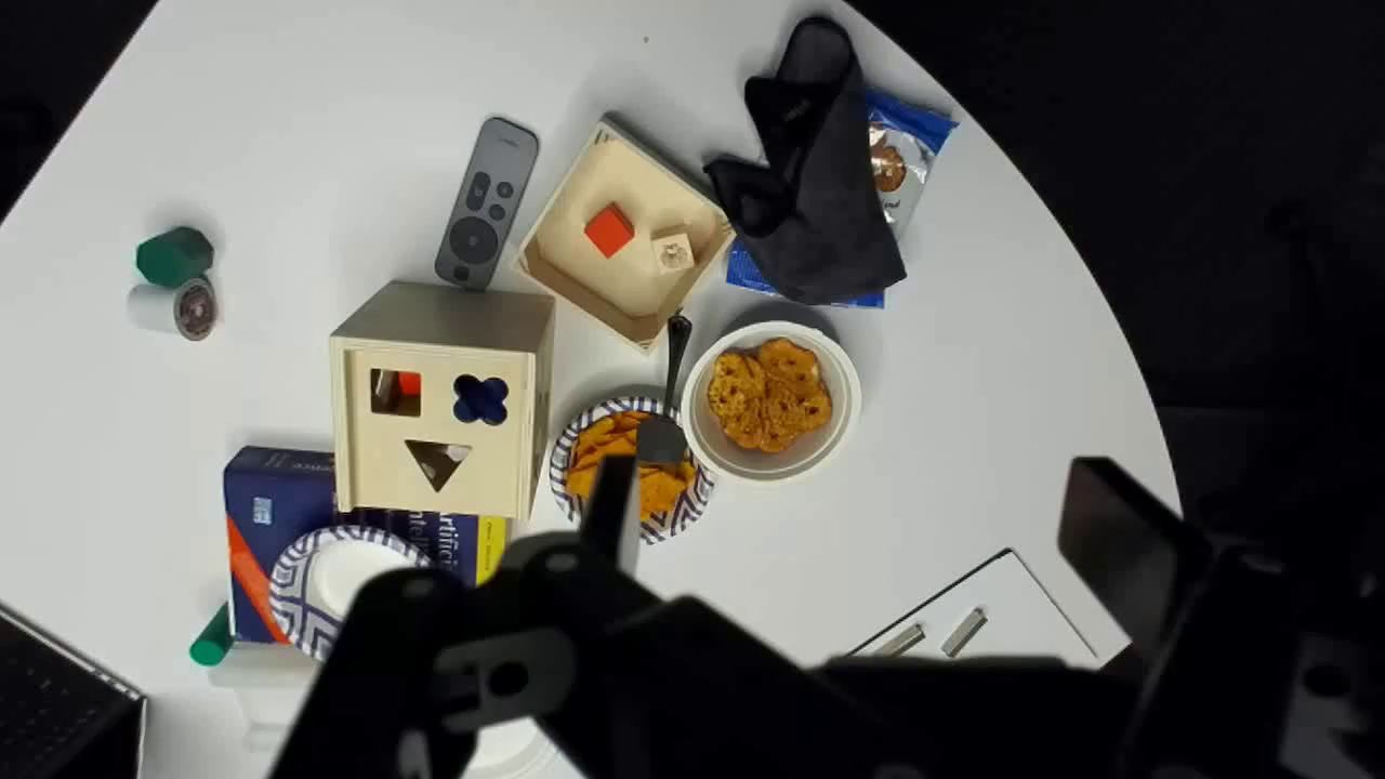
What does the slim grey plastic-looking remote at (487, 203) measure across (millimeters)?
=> 48 millimeters
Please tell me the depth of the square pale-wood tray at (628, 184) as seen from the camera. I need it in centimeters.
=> 64.9 centimeters
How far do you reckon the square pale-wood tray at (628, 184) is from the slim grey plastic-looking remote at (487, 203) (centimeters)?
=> 11.5 centimeters
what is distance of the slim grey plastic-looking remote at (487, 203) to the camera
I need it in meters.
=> 0.644 meters
